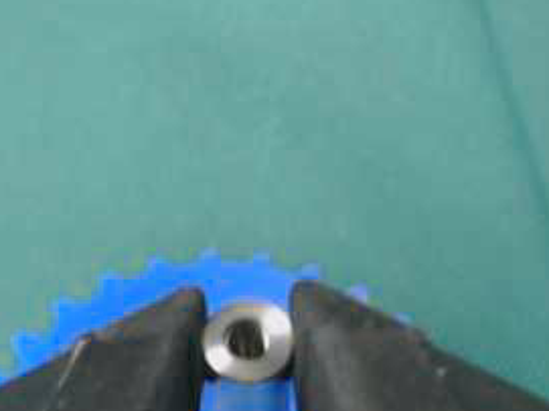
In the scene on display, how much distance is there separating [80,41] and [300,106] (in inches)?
1.99

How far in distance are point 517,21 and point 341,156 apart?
0.053 meters

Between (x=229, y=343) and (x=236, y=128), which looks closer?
(x=229, y=343)

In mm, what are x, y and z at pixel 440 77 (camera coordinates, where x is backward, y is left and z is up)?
(-284, -35, 27)

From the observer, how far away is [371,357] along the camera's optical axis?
4.80 inches

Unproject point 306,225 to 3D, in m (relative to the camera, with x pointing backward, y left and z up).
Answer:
(-0.265, -0.007, -0.004)

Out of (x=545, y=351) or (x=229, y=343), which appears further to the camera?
(x=545, y=351)

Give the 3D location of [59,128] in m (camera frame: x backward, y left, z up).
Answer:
(-0.276, 0.045, 0.016)

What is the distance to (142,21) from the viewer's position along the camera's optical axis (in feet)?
0.953

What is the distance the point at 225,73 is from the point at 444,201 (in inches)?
2.16

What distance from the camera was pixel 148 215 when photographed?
0.266 meters

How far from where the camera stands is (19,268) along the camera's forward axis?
259mm

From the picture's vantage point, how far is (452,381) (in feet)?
0.373

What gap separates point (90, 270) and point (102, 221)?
0.011 meters

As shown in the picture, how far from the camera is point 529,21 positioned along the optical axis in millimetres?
292

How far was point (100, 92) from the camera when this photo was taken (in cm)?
28.1

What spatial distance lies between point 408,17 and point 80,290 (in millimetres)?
96

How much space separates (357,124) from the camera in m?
0.278

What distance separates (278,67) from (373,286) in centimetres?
5.6

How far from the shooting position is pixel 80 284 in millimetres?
258
